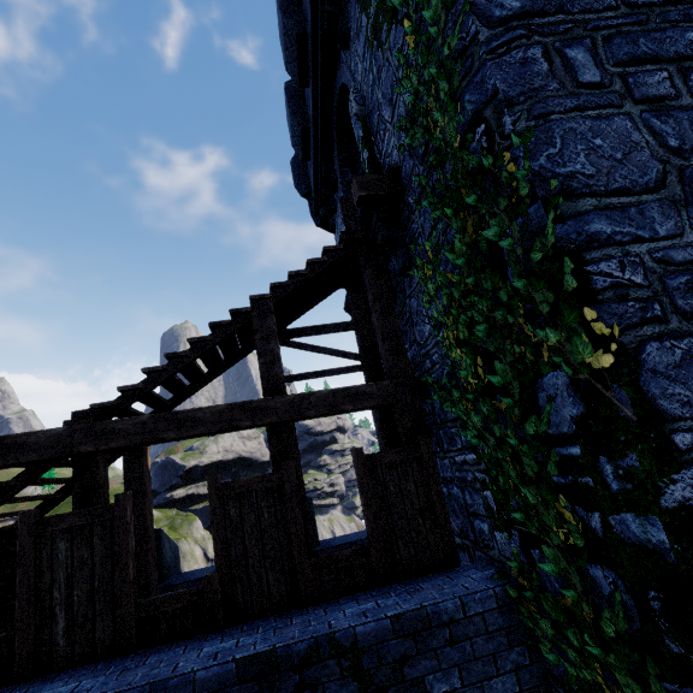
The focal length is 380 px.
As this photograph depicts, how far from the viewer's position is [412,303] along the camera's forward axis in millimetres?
6248

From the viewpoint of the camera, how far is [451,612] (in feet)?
12.6

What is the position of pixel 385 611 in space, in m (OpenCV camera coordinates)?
(0.40, 2.76, 3.89)

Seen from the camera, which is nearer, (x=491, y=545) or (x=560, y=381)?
(x=560, y=381)

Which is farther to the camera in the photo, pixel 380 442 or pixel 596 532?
pixel 380 442

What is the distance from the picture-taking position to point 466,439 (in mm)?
4916

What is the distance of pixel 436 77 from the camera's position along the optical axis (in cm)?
405

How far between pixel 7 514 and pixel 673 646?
7706mm

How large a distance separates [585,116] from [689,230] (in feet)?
3.94

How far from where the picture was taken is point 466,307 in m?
4.02

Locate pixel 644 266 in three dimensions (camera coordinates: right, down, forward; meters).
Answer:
(2.12, -0.56, 2.81)

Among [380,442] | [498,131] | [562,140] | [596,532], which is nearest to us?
[596,532]

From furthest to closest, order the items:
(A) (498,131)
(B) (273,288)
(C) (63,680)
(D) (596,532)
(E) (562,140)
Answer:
1. (B) (273,288)
2. (C) (63,680)
3. (A) (498,131)
4. (E) (562,140)
5. (D) (596,532)

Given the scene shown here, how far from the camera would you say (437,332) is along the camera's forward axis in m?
4.70

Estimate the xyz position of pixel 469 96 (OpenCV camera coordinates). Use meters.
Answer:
(1.13, -2.29, 3.66)

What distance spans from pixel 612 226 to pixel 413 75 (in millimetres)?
3004

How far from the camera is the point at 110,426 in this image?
4924 millimetres

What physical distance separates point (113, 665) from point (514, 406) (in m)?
4.85

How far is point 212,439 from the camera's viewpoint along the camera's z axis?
78409 mm

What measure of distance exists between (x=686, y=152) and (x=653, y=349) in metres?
1.76

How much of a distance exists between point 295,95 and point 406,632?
13508mm

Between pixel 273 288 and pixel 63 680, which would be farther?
pixel 273 288

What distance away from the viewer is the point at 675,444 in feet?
8.06
